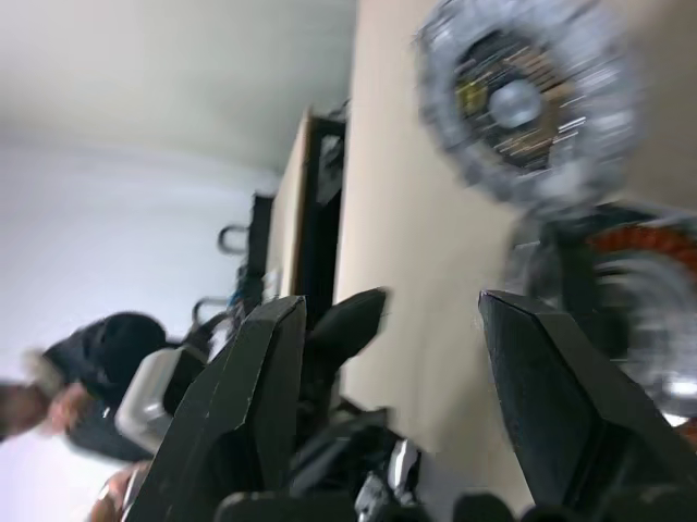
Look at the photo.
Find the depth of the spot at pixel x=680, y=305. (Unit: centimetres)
13.1
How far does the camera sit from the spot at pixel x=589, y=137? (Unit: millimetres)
126
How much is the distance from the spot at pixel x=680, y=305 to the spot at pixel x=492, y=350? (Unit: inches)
3.0
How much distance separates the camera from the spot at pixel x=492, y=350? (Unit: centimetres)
9.9
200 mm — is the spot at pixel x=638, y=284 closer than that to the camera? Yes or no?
Yes.
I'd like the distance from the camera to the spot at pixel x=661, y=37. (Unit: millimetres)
171
